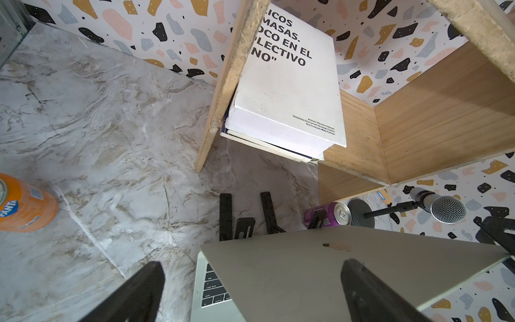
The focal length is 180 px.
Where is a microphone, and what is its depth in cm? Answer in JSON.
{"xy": [446, 208], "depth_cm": 35.1}
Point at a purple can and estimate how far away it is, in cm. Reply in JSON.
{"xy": [338, 217], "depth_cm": 41.9}
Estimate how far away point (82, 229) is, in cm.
32.6
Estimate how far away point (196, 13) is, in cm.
40.4
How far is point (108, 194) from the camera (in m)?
0.358
